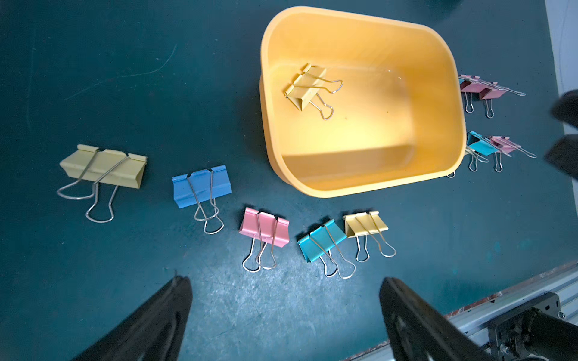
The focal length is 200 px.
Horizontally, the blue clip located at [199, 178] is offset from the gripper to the left.
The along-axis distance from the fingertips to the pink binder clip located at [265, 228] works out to 4.0 in.
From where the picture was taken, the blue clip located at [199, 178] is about 7.8 in away.
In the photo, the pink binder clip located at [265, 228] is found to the left of the gripper.
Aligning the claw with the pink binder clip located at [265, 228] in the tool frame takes 0.8 in left and 2.1 in down.
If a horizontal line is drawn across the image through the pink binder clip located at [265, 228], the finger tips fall below it.
